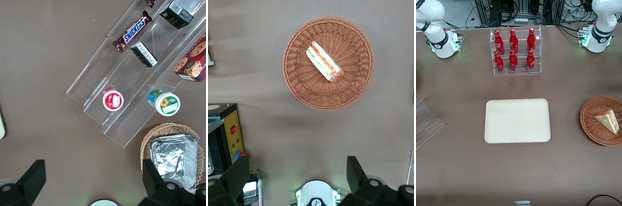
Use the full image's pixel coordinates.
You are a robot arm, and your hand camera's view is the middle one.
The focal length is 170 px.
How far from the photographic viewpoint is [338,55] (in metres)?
0.555

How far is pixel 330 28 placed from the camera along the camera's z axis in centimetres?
52.7

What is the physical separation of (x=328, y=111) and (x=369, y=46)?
268 mm

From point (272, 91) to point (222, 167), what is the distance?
315 millimetres

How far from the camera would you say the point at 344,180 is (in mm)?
725

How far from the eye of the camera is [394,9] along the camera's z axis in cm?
53.0

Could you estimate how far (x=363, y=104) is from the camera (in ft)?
2.045

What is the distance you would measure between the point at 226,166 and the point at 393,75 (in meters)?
0.671

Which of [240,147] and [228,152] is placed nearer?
[228,152]

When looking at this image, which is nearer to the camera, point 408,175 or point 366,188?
point 366,188

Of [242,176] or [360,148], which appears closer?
[242,176]

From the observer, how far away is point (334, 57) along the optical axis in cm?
56.0

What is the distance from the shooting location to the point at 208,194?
0.095m

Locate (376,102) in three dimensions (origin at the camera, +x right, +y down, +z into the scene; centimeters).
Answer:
(24.3, -0.1, 61.9)

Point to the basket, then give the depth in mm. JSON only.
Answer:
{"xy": [301, 85], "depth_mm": 596}

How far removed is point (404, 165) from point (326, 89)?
469 mm

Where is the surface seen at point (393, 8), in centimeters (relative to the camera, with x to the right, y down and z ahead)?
(26.3, -30.0, 52.9)

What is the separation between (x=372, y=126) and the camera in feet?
2.122
